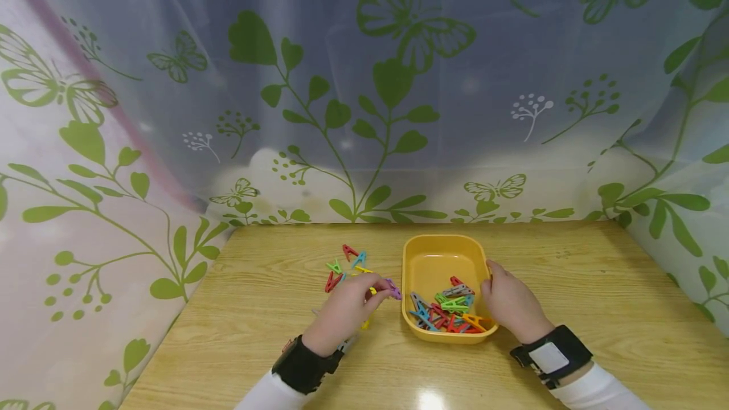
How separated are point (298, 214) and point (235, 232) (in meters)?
0.228

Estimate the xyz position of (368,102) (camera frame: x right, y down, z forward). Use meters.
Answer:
(0.007, -0.195, 0.489)

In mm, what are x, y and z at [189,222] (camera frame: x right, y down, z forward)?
(-394, 44, 644)

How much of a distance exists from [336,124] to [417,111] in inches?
5.92

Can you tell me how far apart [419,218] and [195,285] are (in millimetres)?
556

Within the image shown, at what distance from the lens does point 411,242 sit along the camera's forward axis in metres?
0.631

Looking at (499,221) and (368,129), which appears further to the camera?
(499,221)

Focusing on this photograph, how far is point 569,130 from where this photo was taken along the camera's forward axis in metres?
0.458

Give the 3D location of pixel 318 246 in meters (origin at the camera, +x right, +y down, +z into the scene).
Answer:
(-0.119, 0.118, 0.739)

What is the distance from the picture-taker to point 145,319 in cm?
53.9

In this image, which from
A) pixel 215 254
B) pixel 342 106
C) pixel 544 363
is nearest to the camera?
pixel 544 363

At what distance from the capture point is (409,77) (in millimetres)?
449

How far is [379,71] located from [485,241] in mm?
490

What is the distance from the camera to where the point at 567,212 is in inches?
24.39

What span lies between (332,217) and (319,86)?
364mm

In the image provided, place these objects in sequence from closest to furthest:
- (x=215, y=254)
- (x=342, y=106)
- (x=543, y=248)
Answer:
(x=342, y=106) < (x=543, y=248) < (x=215, y=254)

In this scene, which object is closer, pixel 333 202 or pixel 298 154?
pixel 298 154

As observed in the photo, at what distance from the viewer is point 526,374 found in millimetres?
454

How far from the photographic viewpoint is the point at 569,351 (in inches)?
15.02

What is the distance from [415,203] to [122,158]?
0.599 metres

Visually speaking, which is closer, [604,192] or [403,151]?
[403,151]

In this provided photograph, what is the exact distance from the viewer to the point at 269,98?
0.515m

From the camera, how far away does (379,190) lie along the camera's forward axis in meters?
0.635
